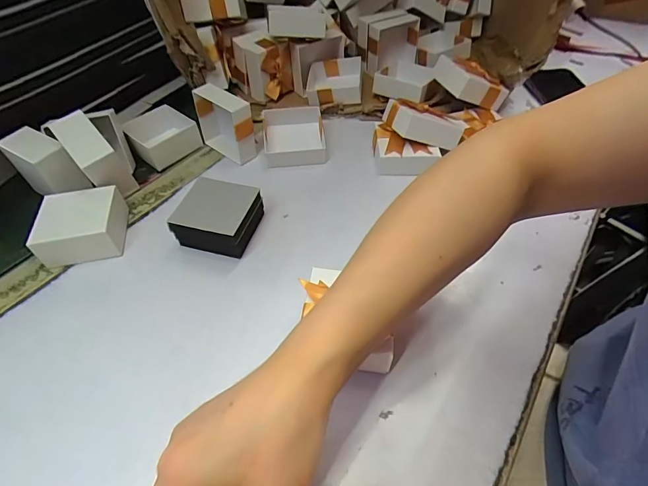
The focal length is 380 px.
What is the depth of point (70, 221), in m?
0.347
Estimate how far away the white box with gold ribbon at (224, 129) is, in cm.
44.3
